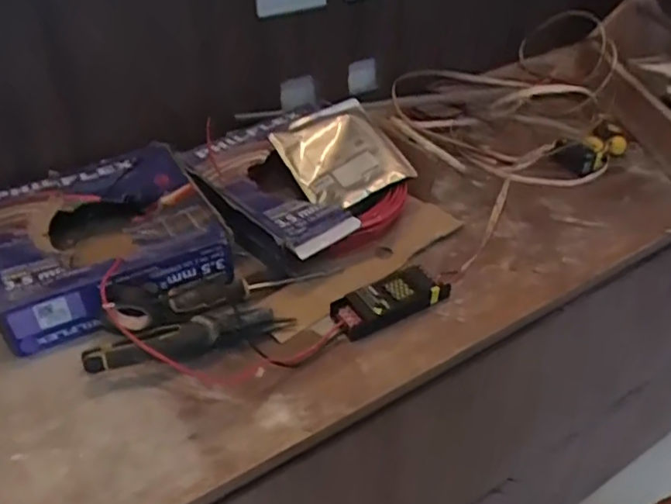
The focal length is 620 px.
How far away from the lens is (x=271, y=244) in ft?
2.487

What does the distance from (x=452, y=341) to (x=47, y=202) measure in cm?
54.2

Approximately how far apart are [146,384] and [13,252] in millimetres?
228

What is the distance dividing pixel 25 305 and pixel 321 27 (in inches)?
24.48

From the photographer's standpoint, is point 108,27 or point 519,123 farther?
point 519,123

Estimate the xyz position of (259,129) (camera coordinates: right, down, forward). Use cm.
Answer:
(-11.4, -18.3, 93.4)

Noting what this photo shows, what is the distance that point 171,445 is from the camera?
1.966 feet

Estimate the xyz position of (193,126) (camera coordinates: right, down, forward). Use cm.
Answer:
(-23.8, -20.9, 104.2)

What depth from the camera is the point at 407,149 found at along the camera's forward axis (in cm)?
89.5

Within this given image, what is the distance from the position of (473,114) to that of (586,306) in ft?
1.380

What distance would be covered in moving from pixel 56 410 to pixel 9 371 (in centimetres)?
8.7

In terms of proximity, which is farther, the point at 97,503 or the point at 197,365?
the point at 197,365

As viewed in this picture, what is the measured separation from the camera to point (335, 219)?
779 mm

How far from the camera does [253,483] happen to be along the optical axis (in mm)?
600

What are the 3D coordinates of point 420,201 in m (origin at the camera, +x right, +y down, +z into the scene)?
(0.122, -0.072, 0.894)

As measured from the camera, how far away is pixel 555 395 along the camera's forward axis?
0.947 metres

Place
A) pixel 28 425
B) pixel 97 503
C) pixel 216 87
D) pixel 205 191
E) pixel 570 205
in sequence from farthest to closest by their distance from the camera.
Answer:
pixel 216 87 > pixel 570 205 > pixel 205 191 > pixel 28 425 > pixel 97 503

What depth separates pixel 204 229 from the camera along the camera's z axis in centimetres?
75.0

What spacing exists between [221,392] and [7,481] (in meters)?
0.209

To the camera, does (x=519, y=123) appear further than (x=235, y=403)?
Yes

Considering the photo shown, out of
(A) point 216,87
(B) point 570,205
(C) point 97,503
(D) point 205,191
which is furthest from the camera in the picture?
(A) point 216,87

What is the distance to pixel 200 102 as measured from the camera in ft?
3.342

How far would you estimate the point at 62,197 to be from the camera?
0.821 m
